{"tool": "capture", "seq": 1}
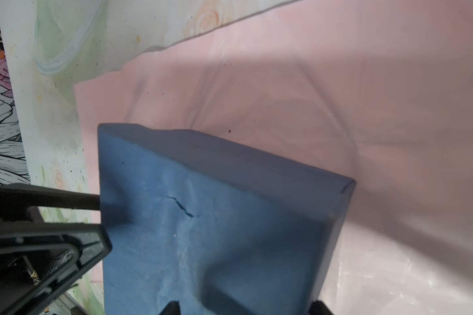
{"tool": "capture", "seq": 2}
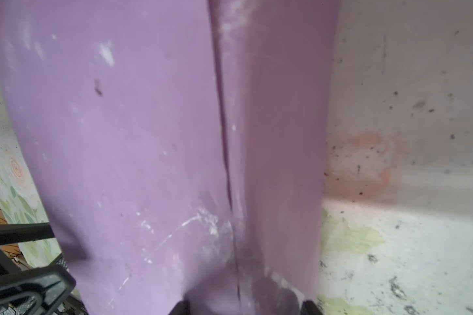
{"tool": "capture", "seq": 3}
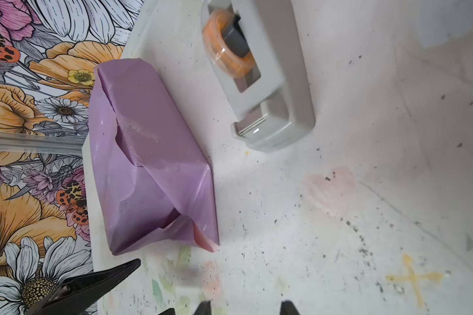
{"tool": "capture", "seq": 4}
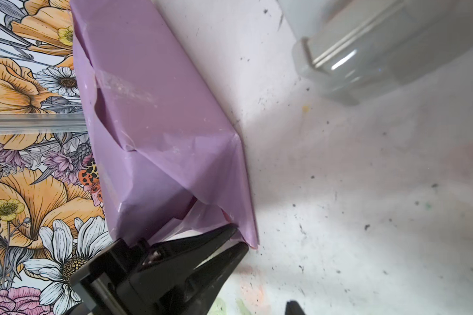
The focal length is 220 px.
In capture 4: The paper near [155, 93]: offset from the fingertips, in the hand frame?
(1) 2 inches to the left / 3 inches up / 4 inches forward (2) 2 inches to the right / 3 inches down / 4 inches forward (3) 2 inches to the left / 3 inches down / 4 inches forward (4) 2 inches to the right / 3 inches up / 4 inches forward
(1) 2 inches to the left / 3 inches up / 4 inches forward
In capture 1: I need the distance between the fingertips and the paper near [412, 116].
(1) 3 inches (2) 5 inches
(2) 5 inches
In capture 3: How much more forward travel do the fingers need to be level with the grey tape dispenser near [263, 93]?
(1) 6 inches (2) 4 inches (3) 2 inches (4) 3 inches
(2) 4 inches
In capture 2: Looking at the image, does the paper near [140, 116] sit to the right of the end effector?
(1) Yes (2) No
(2) No
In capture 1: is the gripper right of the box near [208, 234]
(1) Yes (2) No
(1) Yes
